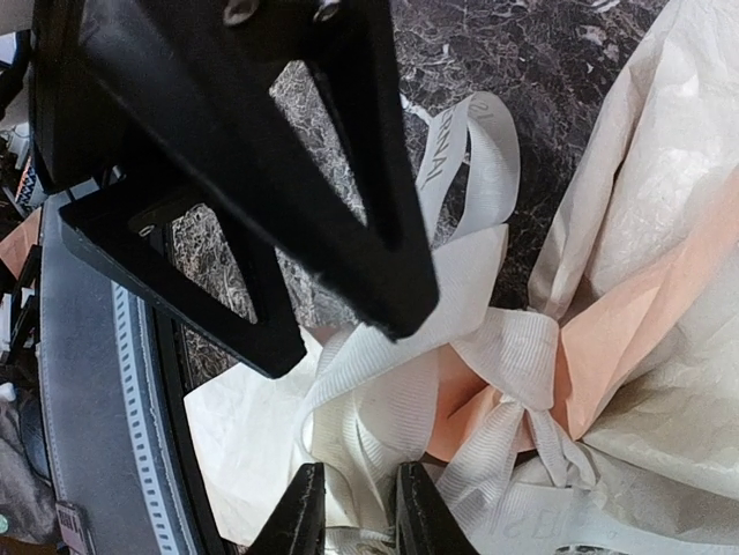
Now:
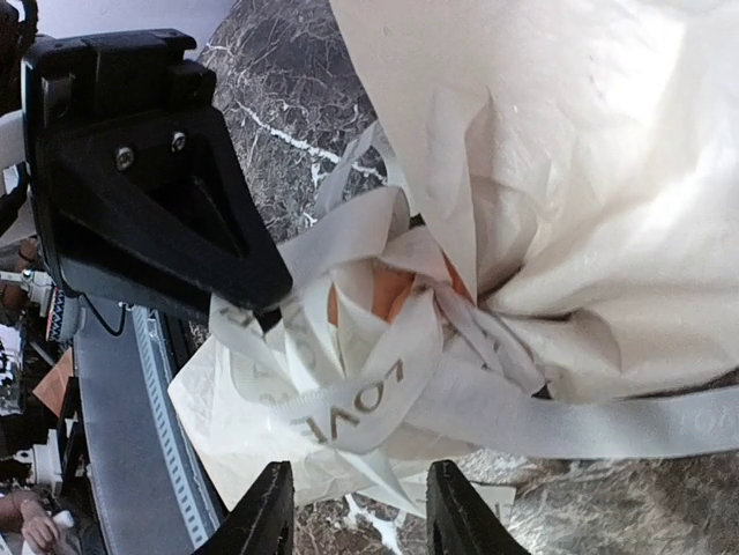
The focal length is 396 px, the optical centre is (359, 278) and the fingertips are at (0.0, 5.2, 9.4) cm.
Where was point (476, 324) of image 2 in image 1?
[562, 454]
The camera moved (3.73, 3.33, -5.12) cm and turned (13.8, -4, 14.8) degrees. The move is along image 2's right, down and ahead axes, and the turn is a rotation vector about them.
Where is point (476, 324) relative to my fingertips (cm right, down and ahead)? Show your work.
Match in image 1: (562, 454)
Lens distortion: too large to triangulate
Depth ≈ 12.6 cm
Right of the camera ≈ 3.9 cm
Down from the camera ≈ 1.5 cm
Offset = (right, down, depth) - fingertips = (3.9, 1.5, 12.6) - (0.0, 5.2, 9.4) = (3.9, -3.7, 3.2) cm
Is that point where the fingertips would close? no
